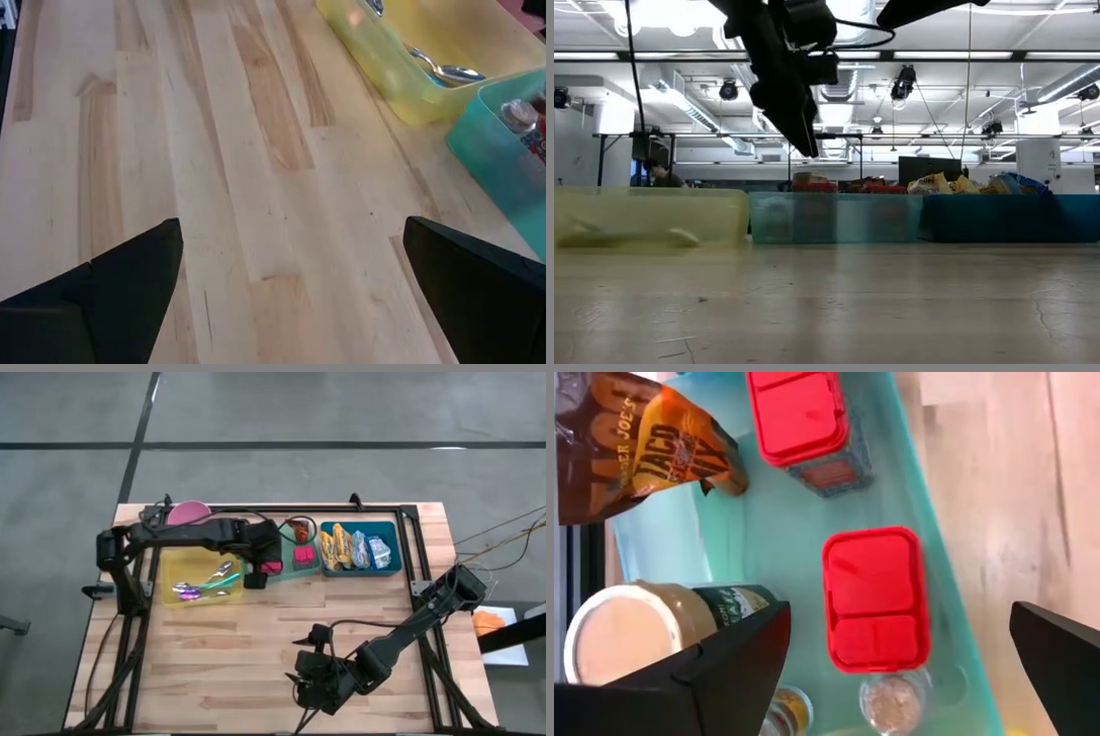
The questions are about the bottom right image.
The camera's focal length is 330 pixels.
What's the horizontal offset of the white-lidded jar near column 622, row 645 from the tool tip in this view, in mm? left by 114
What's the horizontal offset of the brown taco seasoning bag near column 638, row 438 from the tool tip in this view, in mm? left by 150
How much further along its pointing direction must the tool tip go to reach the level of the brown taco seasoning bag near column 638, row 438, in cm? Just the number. 11
